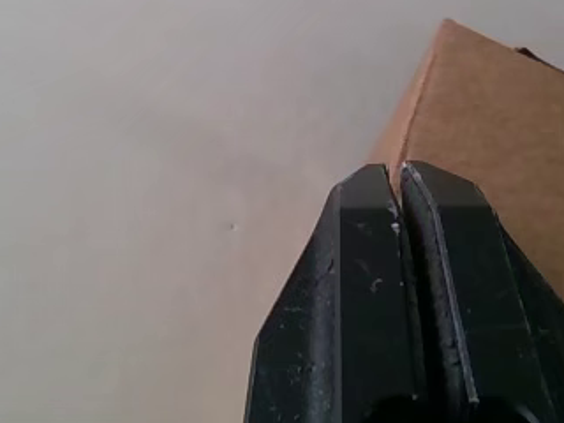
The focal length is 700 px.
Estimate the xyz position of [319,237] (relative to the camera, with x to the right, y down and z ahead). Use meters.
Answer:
(0.004, 0.003, 0.078)

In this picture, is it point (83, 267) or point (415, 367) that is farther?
point (83, 267)

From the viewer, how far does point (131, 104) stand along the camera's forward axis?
18.3 cm

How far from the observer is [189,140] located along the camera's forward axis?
0.181 metres

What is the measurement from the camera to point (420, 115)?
0.384 feet

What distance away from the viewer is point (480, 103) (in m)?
0.120

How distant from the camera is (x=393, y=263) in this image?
0.070 meters

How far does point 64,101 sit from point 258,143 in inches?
1.99

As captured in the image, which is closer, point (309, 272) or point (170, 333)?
point (309, 272)

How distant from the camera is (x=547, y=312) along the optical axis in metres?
0.065

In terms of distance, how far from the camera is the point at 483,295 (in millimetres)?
65

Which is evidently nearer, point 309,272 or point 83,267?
point 309,272

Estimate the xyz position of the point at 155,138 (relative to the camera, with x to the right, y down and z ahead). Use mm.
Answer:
(-32, -19, 179)

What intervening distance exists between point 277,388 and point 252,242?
105 millimetres

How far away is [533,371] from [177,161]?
12.8 centimetres

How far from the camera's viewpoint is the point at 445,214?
0.075 metres

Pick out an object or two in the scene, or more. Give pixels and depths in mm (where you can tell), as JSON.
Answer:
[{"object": "small cardboard box", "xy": [543, 148], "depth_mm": 115}, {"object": "pale counter", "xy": [29, 62]}]
